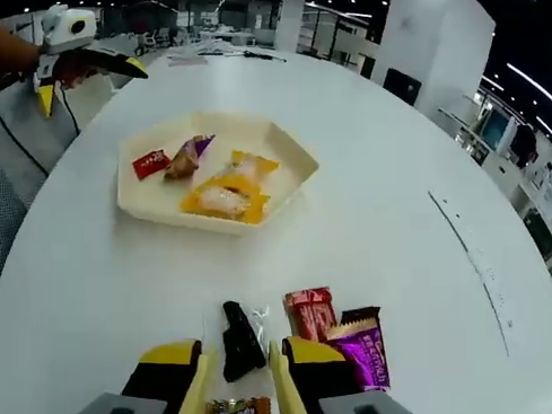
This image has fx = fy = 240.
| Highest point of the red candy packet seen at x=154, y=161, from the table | 0.02 m. |
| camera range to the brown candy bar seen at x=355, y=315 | 0.15 m. |
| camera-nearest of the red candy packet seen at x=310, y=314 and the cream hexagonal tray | The red candy packet. |
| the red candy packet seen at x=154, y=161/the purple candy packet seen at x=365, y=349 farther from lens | The red candy packet. |
